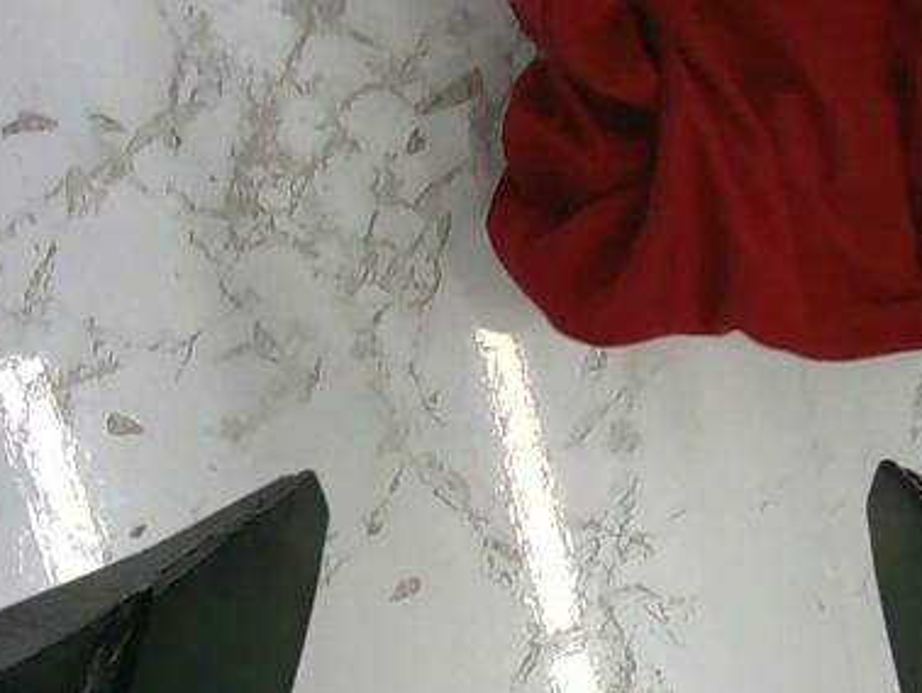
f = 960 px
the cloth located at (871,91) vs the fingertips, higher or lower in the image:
Higher.
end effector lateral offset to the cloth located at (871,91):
Right by 4 inches.
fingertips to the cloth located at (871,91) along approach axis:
8 inches.
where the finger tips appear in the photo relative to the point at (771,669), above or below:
Above.
